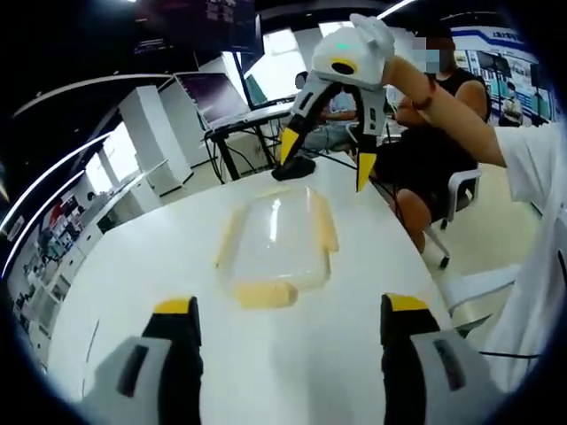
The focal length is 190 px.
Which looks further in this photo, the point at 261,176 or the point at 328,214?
the point at 261,176

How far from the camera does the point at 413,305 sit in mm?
73

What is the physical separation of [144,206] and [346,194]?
2.845 m

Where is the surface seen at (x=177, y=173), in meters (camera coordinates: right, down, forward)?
(-2.353, -0.800, 3.424)

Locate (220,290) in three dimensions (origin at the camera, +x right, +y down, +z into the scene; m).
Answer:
(-0.086, 0.100, 0.210)

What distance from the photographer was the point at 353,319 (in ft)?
0.465

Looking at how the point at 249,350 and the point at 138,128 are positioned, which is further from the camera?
the point at 138,128

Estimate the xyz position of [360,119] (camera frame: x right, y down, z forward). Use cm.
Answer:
(8.7, -11.2, 19.5)

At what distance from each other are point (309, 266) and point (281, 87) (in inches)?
174.84

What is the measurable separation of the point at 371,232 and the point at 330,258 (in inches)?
2.50

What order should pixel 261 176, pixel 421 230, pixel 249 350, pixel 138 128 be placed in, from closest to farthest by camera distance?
pixel 249 350 < pixel 261 176 < pixel 421 230 < pixel 138 128

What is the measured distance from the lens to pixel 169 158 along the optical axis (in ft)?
10.633

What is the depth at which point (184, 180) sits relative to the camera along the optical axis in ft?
11.904

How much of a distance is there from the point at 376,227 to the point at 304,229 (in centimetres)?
9.8

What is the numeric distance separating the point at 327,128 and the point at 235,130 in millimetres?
1129

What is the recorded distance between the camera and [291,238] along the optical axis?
0.251 meters

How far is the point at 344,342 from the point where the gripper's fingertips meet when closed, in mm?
80

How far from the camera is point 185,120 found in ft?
11.775

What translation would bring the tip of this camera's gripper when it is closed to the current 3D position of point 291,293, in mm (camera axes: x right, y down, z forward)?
(6, 36, 59)

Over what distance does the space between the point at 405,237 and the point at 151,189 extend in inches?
124.34

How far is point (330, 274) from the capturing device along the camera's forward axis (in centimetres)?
19.0

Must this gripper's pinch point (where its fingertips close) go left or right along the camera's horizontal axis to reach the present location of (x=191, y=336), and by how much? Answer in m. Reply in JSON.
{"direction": "left", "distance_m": 0.042}

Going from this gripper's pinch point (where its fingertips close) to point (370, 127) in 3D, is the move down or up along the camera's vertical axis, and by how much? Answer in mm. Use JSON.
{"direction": "up", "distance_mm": 149}

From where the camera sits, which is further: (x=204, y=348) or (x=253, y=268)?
(x=253, y=268)

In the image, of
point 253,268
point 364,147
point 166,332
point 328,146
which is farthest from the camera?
point 328,146

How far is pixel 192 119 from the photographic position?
3.631 meters

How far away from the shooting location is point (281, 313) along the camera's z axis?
0.168 metres
